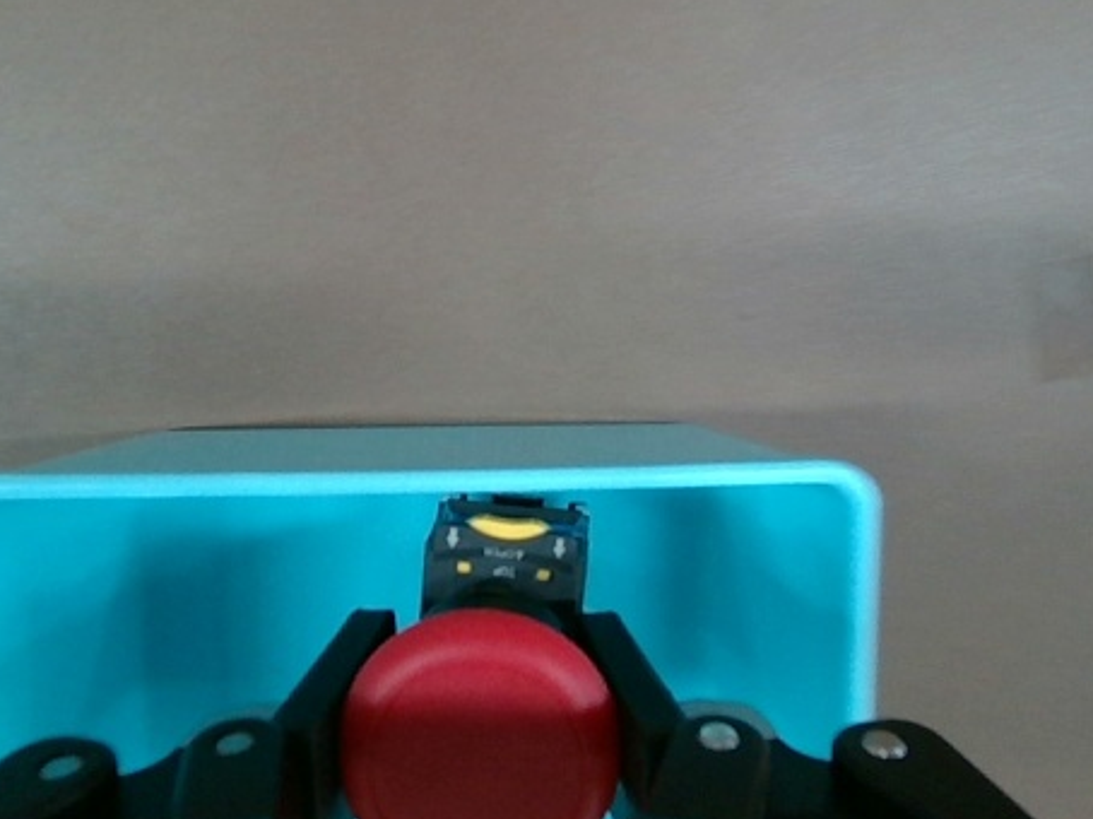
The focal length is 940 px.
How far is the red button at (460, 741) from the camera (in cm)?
12.3
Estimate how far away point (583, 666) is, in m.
0.124
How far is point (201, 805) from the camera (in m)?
0.098
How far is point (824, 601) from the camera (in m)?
0.157
